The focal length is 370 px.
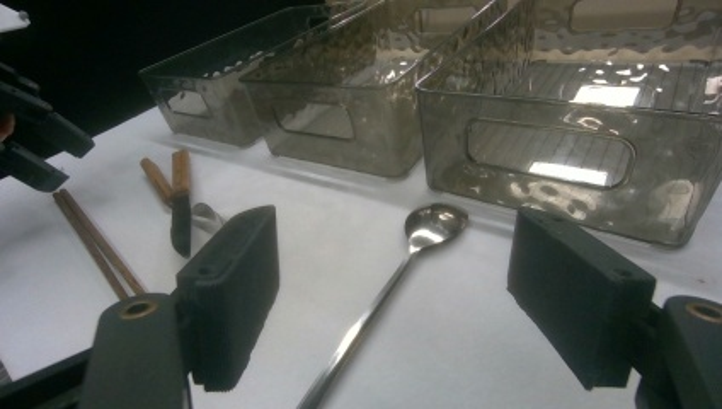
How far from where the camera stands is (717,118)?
6.01 inches

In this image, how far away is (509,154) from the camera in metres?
0.282

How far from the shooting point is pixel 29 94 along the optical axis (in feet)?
1.047

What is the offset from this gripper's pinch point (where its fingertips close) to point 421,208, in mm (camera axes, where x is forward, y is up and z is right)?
(141, 4, 33)

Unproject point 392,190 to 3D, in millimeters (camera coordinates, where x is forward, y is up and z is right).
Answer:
(282, 11, 24)

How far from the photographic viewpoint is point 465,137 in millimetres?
223

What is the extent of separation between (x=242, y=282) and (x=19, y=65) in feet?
1.932

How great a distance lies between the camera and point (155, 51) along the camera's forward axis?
22.47 inches

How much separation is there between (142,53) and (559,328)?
2.161ft

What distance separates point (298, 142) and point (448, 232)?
16.0 centimetres

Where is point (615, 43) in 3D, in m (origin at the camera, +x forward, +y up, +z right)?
(0.366, 0.161, 0.254)

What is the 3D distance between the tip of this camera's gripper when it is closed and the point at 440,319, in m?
0.098

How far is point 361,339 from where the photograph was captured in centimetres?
18.8

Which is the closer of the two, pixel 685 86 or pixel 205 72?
pixel 685 86

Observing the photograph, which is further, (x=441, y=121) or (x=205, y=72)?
(x=205, y=72)

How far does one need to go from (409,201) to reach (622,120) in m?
0.135

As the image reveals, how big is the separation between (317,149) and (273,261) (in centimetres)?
23.5

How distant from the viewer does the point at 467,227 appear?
236 millimetres

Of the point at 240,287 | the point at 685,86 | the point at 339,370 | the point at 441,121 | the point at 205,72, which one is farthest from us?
the point at 205,72

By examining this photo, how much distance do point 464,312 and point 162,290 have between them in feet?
0.626

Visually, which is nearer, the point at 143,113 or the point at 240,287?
the point at 240,287

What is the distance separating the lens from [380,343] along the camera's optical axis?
0.605ft

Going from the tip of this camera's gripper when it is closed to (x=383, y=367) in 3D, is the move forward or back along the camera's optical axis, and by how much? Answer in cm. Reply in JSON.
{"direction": "forward", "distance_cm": 6.2}

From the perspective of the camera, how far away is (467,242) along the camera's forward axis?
0.226 metres

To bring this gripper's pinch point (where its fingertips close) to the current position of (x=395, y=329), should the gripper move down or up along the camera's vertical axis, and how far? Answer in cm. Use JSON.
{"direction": "down", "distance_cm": 5.7}

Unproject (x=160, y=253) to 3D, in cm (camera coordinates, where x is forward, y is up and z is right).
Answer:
(27.5, -3.6, -14.9)

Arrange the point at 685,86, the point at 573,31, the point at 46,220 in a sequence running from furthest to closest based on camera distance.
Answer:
the point at 573,31 > the point at 46,220 > the point at 685,86
